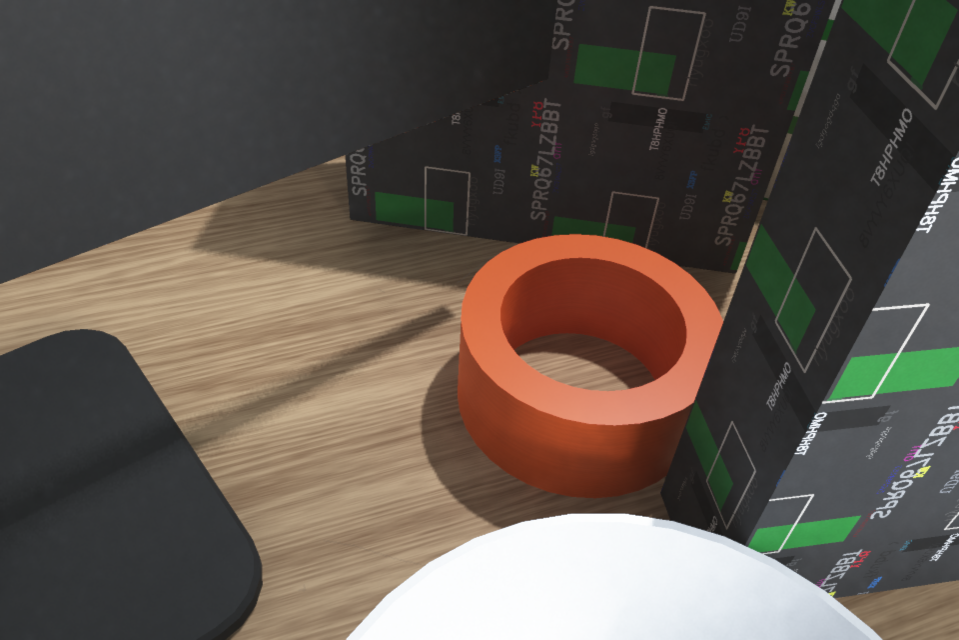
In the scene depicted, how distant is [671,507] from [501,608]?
9.1 centimetres

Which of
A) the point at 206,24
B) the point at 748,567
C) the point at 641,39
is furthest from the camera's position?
the point at 641,39

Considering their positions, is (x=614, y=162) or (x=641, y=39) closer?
(x=641, y=39)

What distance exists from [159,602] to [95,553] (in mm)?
33

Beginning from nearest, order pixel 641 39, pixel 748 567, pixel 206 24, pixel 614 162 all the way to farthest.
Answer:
pixel 206 24
pixel 748 567
pixel 641 39
pixel 614 162

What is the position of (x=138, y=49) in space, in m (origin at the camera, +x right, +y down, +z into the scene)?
(-0.094, -0.074, 0.229)

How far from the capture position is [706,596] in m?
0.27

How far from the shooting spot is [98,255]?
421 mm

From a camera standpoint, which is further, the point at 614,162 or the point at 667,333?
the point at 614,162

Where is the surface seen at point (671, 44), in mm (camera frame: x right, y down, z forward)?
(82, -117, 354)

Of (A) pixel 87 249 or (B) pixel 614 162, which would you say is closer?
(A) pixel 87 249

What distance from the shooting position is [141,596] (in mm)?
286

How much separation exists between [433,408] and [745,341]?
0.502ft

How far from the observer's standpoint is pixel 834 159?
7.86 inches

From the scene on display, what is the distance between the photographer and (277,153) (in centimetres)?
27.9

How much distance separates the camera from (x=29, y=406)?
1.117ft

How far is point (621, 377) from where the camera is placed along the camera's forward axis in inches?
15.00

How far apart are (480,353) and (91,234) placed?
0.14m

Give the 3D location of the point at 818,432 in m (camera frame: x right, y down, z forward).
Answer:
(0.091, 0.030, 0.224)

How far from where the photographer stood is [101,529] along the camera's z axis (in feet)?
0.99

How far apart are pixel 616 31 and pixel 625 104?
0.04 m

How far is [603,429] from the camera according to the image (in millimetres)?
303

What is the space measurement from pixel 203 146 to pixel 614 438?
0.571 feet
